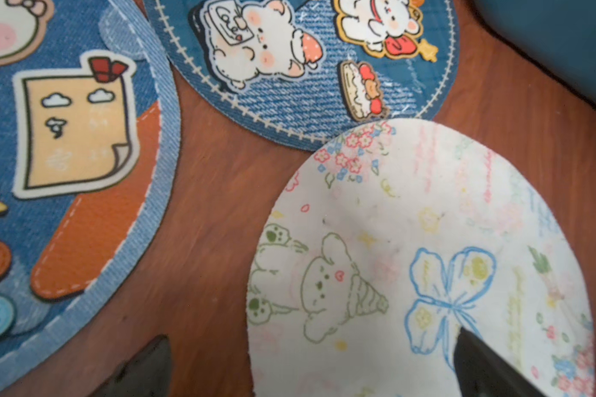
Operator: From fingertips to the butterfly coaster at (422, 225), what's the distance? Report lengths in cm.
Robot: 7.5
